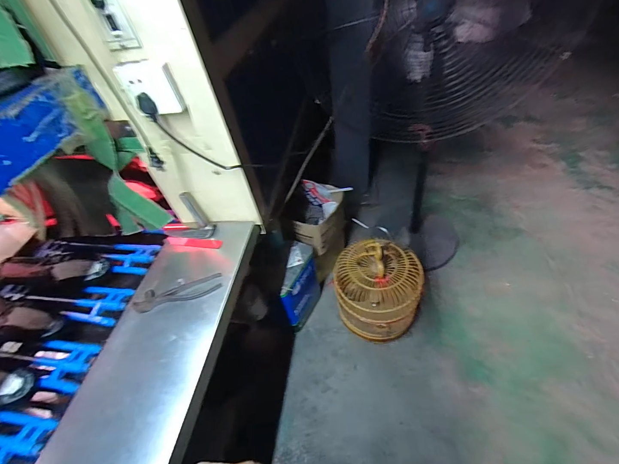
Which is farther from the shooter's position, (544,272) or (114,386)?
(544,272)

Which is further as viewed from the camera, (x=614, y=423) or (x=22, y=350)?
(x=614, y=423)

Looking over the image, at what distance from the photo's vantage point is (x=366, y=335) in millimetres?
1200

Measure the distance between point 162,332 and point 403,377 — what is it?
1.030m

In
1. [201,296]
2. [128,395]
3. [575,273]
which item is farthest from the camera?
[575,273]

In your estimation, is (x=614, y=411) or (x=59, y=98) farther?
(x=614, y=411)

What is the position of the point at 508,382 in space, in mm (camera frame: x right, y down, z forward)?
(782, 592, 1164)

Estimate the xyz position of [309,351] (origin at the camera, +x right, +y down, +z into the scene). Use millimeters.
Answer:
(1, 521, 1286)

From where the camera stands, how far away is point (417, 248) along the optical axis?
1513 mm

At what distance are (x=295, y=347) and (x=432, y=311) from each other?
638 millimetres

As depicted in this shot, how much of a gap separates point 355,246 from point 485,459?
89.2 cm

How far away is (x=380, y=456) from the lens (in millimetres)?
1130

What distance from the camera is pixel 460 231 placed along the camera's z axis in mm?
1663

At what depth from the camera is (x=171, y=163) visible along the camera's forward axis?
709mm

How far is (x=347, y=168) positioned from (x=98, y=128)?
1.196 metres

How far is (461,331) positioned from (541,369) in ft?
0.994

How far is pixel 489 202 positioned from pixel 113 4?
1.897m

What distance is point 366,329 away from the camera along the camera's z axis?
1190 mm

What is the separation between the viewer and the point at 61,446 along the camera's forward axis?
0.504m

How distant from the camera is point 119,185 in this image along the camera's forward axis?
2.282ft

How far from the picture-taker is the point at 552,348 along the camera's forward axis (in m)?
1.207

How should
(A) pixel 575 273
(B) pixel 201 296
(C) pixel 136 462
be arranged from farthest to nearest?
(A) pixel 575 273 > (B) pixel 201 296 > (C) pixel 136 462

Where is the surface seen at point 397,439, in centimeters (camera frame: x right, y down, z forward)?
(34.2, 80.9, 115.5)
